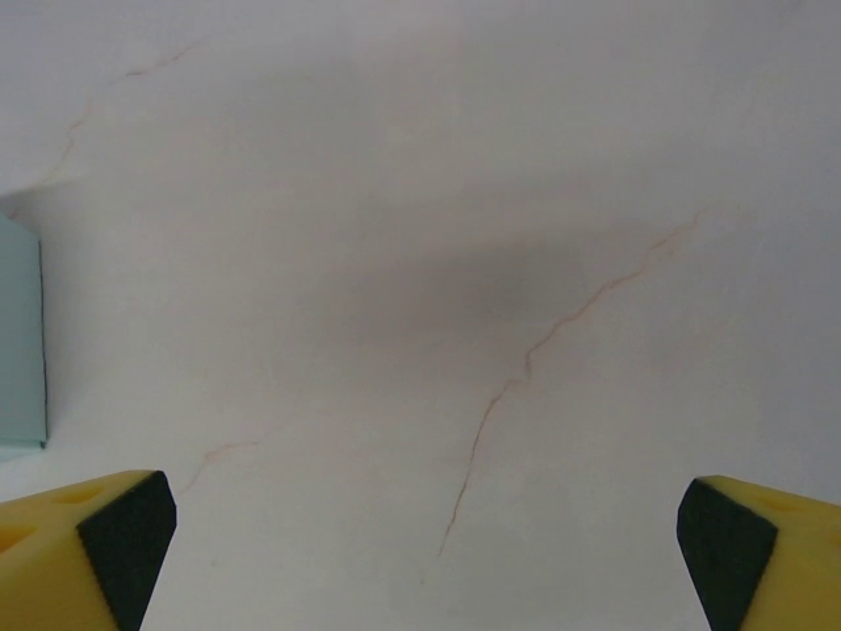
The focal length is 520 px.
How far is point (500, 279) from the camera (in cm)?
22.6
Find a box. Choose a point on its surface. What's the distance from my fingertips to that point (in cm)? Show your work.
Where the fingertips would meet: pixel (425, 500), depth ≈ 9.4 cm
Box: pixel (19, 335), depth ≈ 22.1 cm
Forward = object depth - fingertip depth = 22.1 - 9.4 = 12.7 cm
Right of the fingertips ≈ -17.4 cm
Down from the fingertips ≈ -2.5 cm
Total distance = √(forward² + right² + down²) = √(12.7² + (-17.4)² + (-2.5)²) = 21.7 cm
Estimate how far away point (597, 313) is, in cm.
21.9
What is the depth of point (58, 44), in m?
0.286
